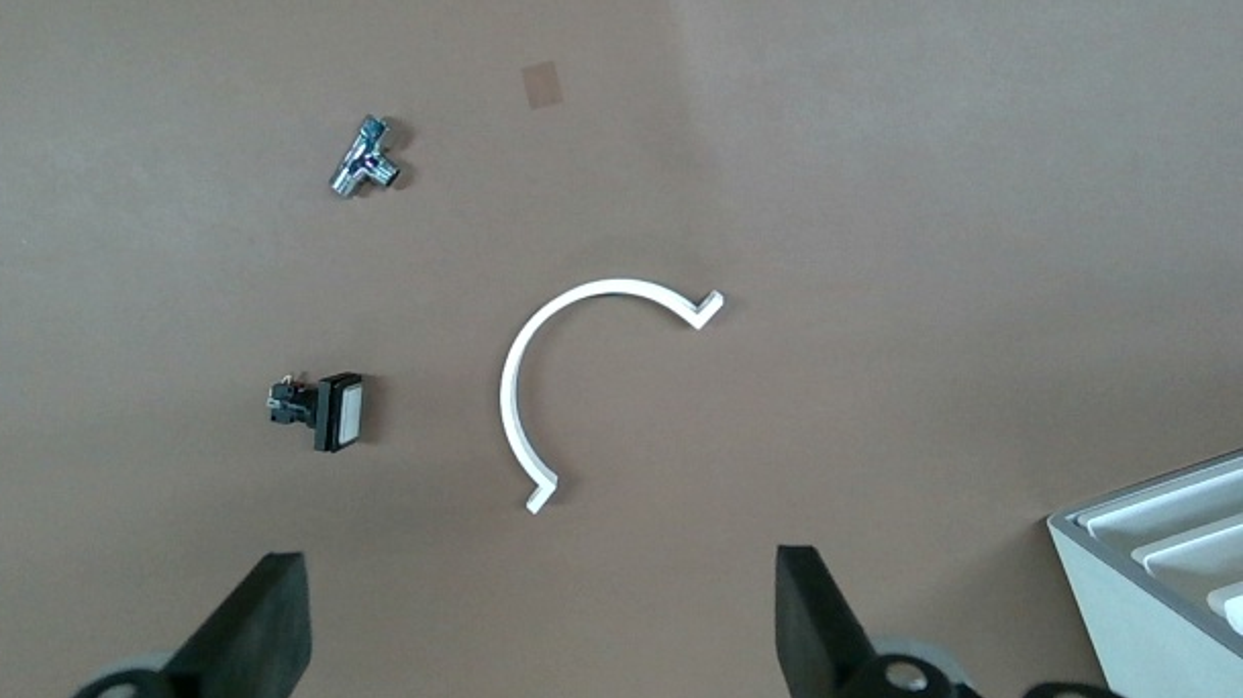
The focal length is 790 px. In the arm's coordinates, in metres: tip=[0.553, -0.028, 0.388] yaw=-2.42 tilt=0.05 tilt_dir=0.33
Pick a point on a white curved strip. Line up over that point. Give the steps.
White curved strip: at (697, 317)
Spot straight below the gripper: (607, 315)
Gap right in the picture ~ 0.062 m
Gap up in the picture ~ 0.000 m
Picture right, in the arm's axes = (cos(yaw), sin(yaw)) = (cos(-2.42), sin(-2.42)) = (-0.751, -0.661)
Picture up, in the arm's axes = (-sin(yaw), cos(yaw)) = (0.661, -0.751)
Move = gap right * picture right + gap up * picture up = 0.062 * (-0.751, -0.661) + 0.000 * (0.661, -0.751) = (-0.047, -0.041) m
Target = tip + move = (0.553, -0.028) + (-0.047, -0.041) = (0.506, -0.069) m
Length of the move = sqrt((-0.047)**2 + (-0.041)**2) = 0.062 m
Lined up already (within 0.02 m)? 0.062 >= 0.02, so no
